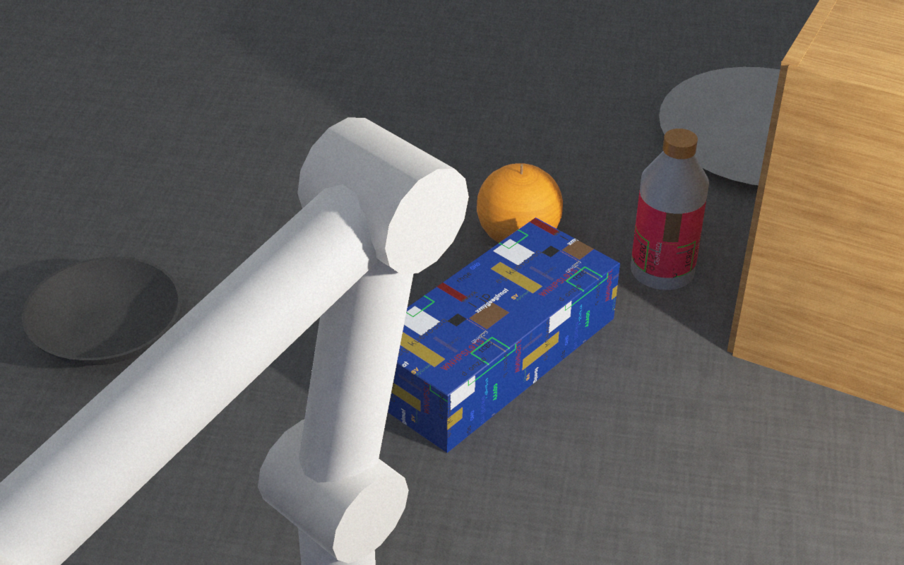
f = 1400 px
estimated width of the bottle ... 0.06 m
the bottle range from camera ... 1.28 m
